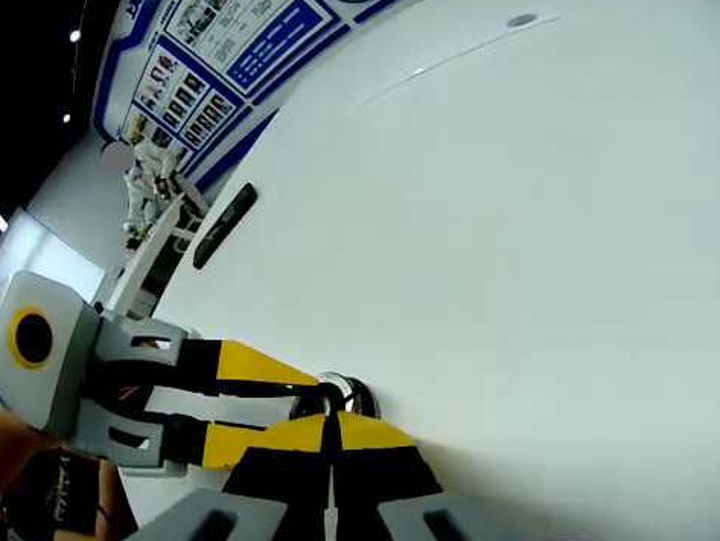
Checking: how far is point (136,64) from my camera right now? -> 2.052 m
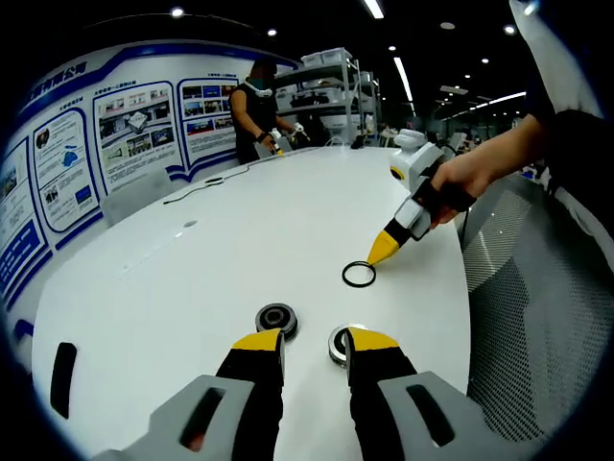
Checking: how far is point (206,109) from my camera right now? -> 1.861 m
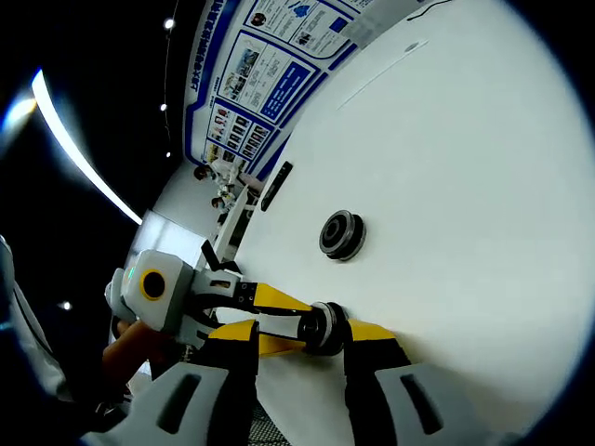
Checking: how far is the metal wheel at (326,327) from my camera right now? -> 0.121 m
